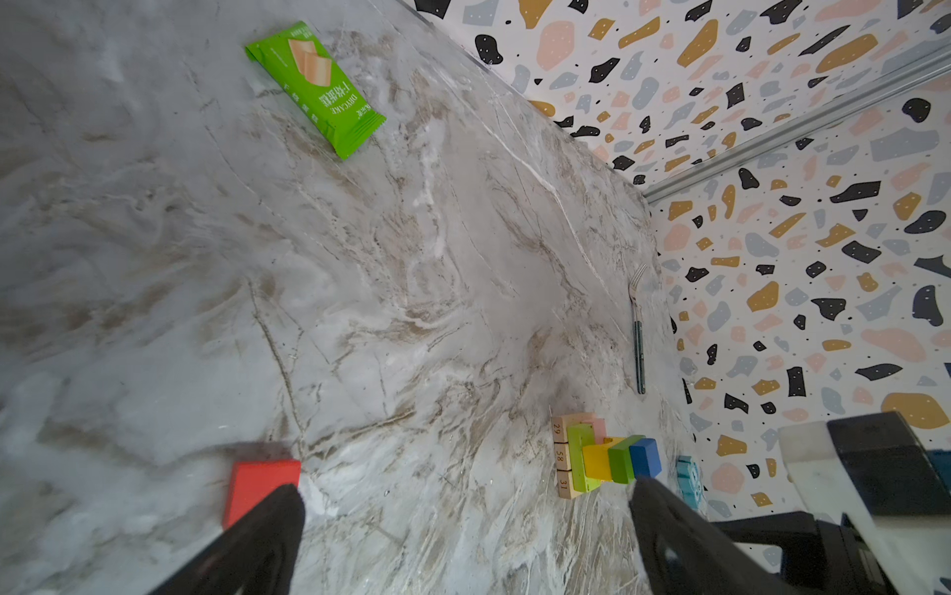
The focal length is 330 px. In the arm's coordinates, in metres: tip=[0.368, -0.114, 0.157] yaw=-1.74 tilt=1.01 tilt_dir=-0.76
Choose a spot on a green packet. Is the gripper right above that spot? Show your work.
Green packet: at (292, 54)
Where the gripper would land: (299, 469)
Gap right in the picture ≈ -0.047 m
Gap up in the picture ≈ 0.252 m
Picture right, in the arm's axes = (cos(yaw), sin(yaw)) = (cos(-1.74), sin(-1.74)) = (-0.168, -0.986)
Picture up, in the arm's axes = (-sin(yaw), cos(yaw)) = (0.986, -0.168)
Move = gap right × picture right + gap up × picture up = -0.047 × (-0.168, -0.986) + 0.252 × (0.986, -0.168) = (0.256, 0.004) m
Target = tip + move = (0.368, -0.114) + (0.256, 0.004) = (0.624, -0.110) m
Distance to move = √(0.256² + 0.004²) = 0.256 m
Lined up (within 0.02 m)? 0.256 ≥ 0.02, so no
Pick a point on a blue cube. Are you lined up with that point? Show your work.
Blue cube: at (645, 459)
Where the gripper would land: (299, 469)
Gap right in the picture ≈ 0.279 m
Gap up in the picture ≈ -0.006 m (measured in the arm's xy plane; from this camera angle, the point appears above the landing spot)
Picture right, in the arm's axes = (cos(yaw), sin(yaw)) = (cos(-1.74), sin(-1.74)) = (-0.168, -0.986)
Picture up, in the arm's axes = (-sin(yaw), cos(yaw)) = (0.986, -0.168)
Move = gap right × picture right + gap up × picture up = 0.279 × (-0.168, -0.986) + (-0.006) × (0.986, -0.168) = (-0.053, -0.274) m
Target = tip + move = (0.368, -0.114) + (-0.053, -0.274) = (0.315, -0.388) m
Distance to move = √((-0.053)² + (-0.274)²) = 0.279 m
Lined up (within 0.02 m)? 0.279 ≥ 0.02, so no
